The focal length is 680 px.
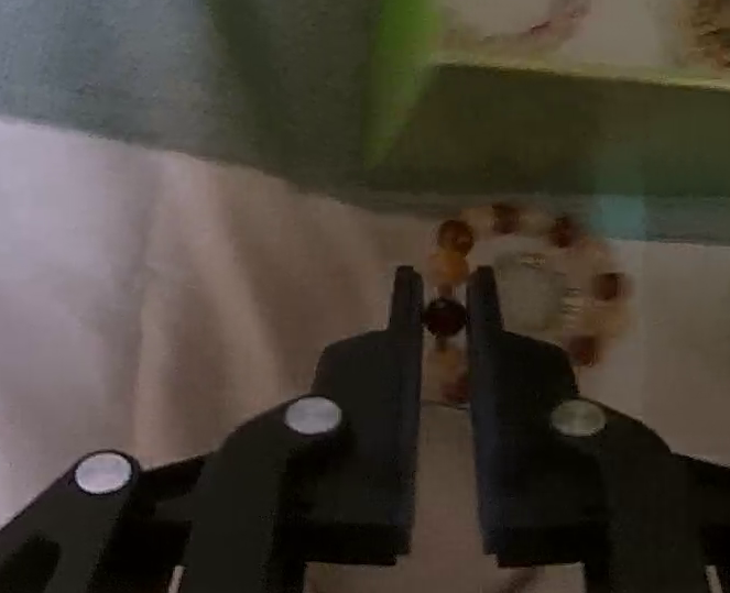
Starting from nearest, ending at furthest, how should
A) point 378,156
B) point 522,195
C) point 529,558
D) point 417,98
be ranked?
point 529,558 < point 417,98 < point 378,156 < point 522,195

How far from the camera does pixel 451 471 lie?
0.153 m

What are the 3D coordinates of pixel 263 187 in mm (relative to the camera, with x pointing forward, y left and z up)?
(152, 23, 24)

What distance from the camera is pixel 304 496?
79 mm

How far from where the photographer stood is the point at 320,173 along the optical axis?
0.508 ft

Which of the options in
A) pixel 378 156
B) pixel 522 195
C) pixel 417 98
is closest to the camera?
pixel 417 98

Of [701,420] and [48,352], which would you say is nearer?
[48,352]

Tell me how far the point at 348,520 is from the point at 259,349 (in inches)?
3.08

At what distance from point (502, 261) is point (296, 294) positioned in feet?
0.157

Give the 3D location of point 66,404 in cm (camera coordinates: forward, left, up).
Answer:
(14.2, 6.7, -2.7)

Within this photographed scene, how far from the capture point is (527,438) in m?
0.083

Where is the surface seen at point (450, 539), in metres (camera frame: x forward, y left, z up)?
(0.151, -0.018, -0.058)

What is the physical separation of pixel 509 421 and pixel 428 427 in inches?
2.72

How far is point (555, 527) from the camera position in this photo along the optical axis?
0.073 metres

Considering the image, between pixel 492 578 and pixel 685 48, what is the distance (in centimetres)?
15.1

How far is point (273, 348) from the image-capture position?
0.149 metres

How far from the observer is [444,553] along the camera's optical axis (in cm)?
15.0

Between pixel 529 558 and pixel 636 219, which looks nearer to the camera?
pixel 529 558

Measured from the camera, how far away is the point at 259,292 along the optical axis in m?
0.150

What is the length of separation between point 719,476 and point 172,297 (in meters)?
0.114

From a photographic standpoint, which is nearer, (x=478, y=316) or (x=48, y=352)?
(x=478, y=316)

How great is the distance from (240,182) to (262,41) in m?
0.036

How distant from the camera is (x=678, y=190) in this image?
0.531 feet
